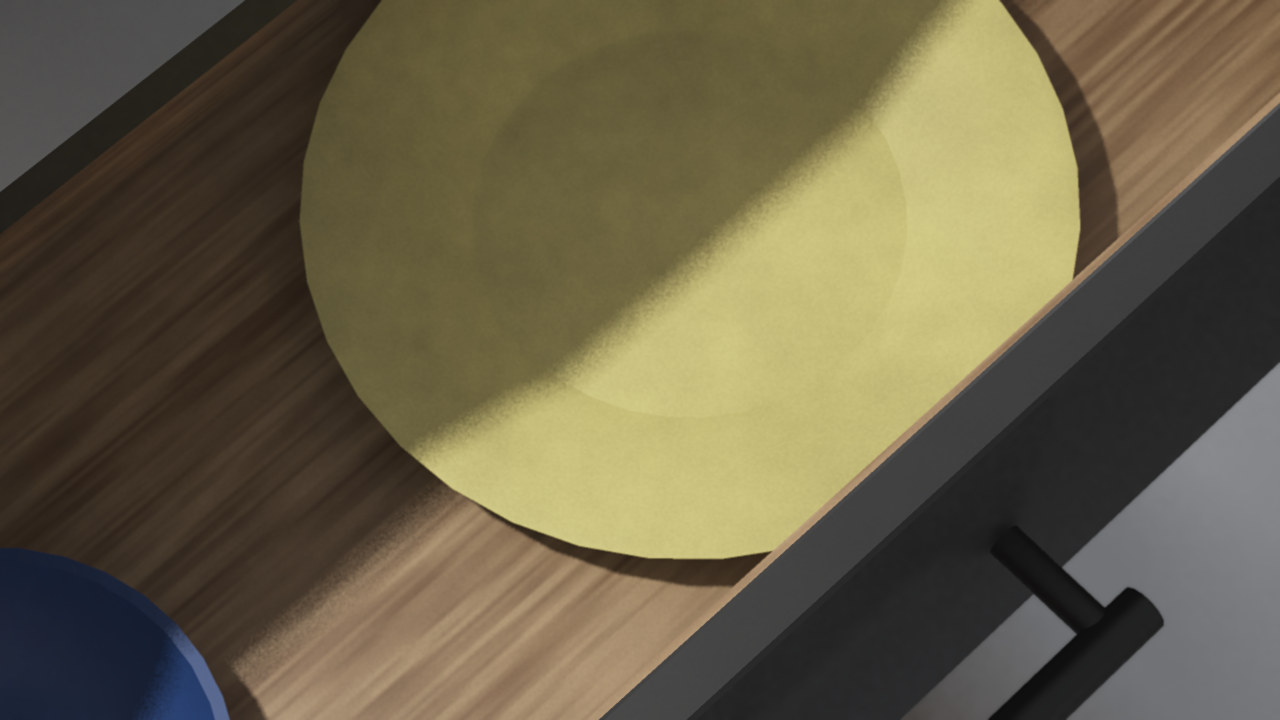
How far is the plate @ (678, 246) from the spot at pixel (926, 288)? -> About 2.4 inches
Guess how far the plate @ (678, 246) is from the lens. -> About 28.6 inches
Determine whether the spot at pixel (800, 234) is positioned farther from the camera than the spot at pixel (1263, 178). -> Yes
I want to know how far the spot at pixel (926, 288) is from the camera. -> About 28.2 inches
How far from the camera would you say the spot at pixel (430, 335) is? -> About 27.9 inches
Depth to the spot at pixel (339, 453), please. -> About 27.9 inches
